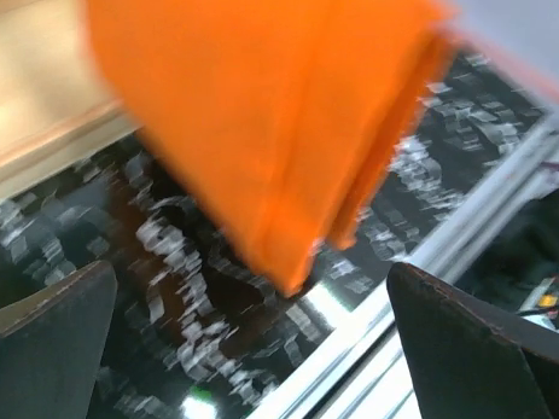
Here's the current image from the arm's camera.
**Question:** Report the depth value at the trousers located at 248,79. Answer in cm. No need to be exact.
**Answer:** The camera is 27 centimetres from the trousers located at 248,79.

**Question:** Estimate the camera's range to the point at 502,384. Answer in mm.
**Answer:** That's 87 millimetres.

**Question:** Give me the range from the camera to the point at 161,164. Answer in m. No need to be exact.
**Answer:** Depth: 0.50 metres.

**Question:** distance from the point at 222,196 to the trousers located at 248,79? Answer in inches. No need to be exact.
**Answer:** I'd say 4 inches.

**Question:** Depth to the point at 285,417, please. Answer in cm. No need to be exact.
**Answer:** About 41 centimetres from the camera.

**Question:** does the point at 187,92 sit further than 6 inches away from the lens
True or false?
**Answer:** True

